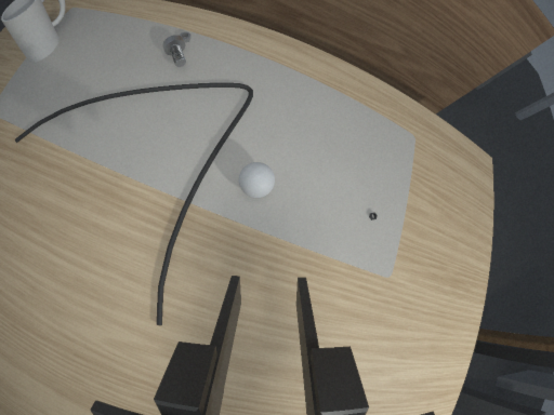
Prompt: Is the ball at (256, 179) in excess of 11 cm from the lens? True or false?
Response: True.

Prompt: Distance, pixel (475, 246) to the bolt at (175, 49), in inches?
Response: 23.0 in.

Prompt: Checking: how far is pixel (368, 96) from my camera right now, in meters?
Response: 0.391 m.

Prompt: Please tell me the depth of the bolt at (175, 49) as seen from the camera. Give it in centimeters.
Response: 30.0 cm.

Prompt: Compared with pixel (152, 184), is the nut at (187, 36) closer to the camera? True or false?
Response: False.

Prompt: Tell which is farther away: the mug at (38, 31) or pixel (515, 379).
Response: Pixel (515, 379).

